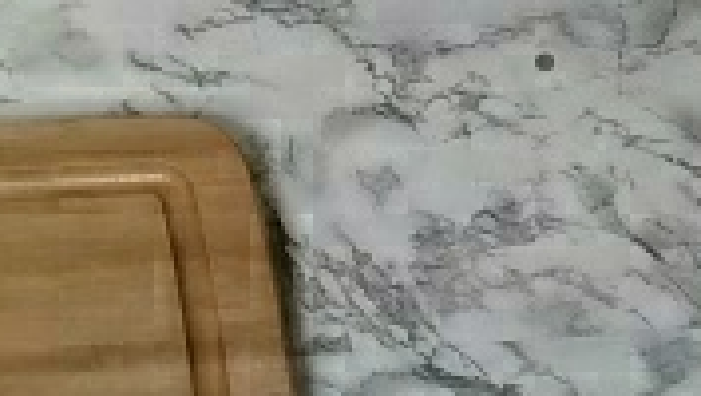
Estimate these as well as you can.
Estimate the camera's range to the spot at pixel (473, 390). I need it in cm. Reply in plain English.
The spot at pixel (473, 390) sits about 36.0cm away.

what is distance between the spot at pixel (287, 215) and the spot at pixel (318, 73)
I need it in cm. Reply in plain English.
About 4.6cm apart.

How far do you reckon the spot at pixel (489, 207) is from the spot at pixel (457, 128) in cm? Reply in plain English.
Roughly 2.7cm in a straight line.

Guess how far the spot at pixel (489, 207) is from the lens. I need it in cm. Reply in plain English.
Roughly 37.2cm.

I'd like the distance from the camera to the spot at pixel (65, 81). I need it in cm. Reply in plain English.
Its depth is about 39.3cm.

